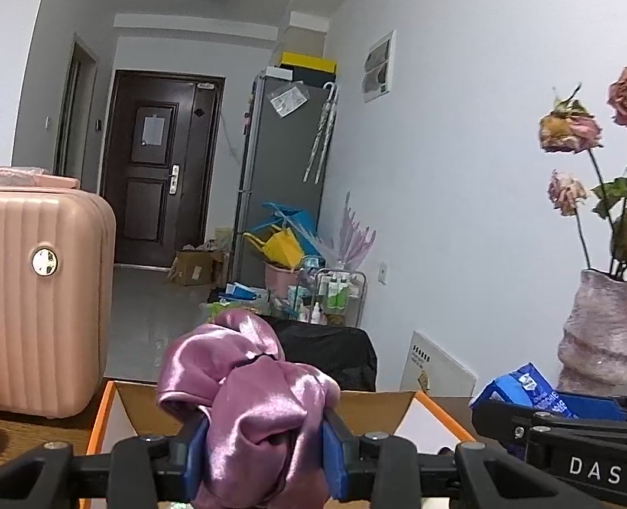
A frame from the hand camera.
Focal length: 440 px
Please report the distance between the lens and the purple satin scrunchie near (x=251, y=411).
A: 11.9 cm
B: 5.6 cm
A
Give me the depth of the surface at (x=62, y=408).
A: 133.0 cm
B: 69.7 cm
C: 36.6 cm
D: 253.6 cm
C
Determine the additional camera distance of the surface at (x=276, y=286) over the open orange-rimmed cardboard box near (x=387, y=408).
A: 224.3 cm
B: 130.0 cm
C: 75.3 cm
A
Say which is nearer to the lens: the surface at (x=263, y=149) or the surface at (x=130, y=32).
A: the surface at (x=130, y=32)
B: the surface at (x=263, y=149)
B
Give the depth of the surface at (x=514, y=112) relative to the camera.
A: 327.6 cm
B: 112.6 cm
C: 192.1 cm
B
